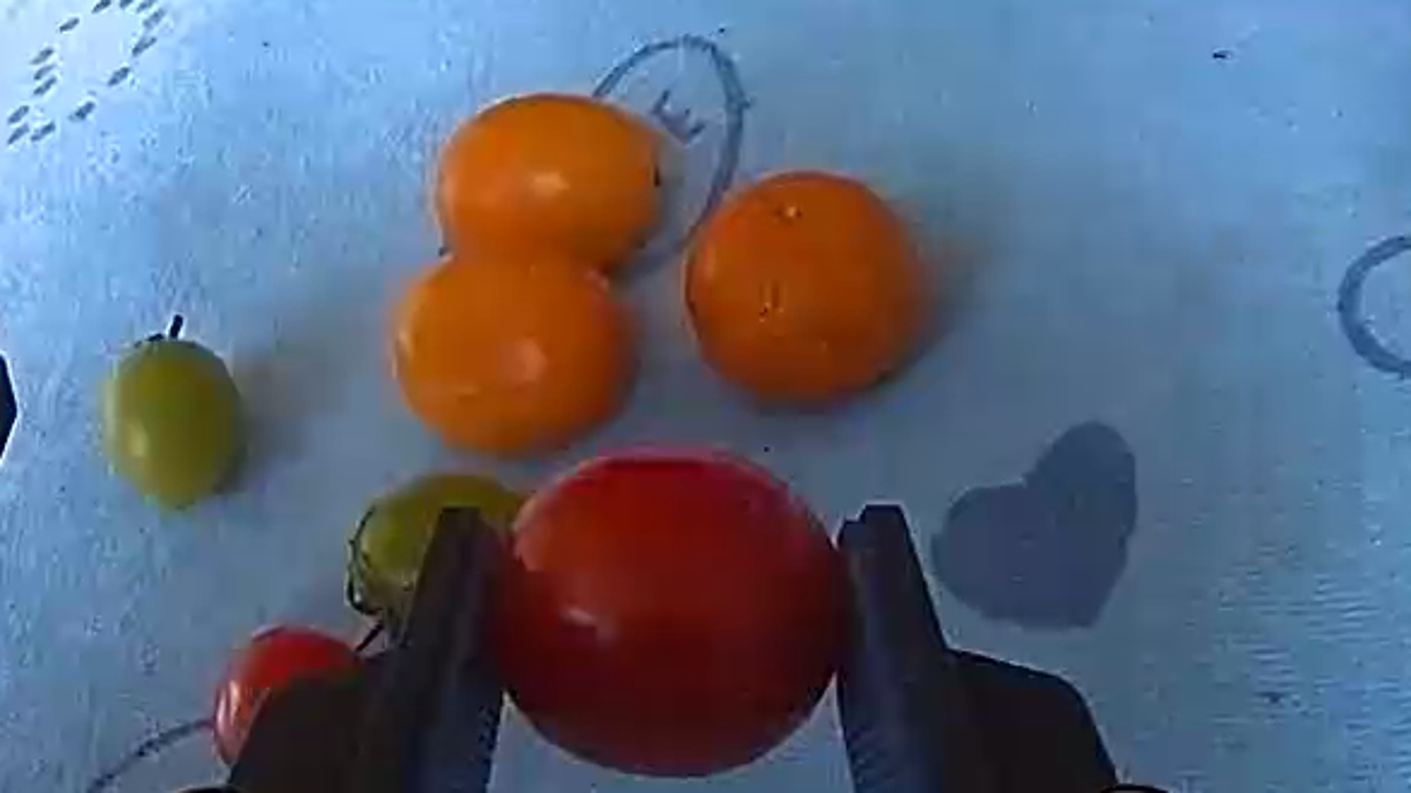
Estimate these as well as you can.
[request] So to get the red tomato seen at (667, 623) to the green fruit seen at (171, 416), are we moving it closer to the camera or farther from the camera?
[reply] farther
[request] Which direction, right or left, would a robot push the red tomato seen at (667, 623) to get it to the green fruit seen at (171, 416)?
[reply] left
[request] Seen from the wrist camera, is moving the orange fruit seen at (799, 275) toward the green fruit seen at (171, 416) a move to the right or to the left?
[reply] left
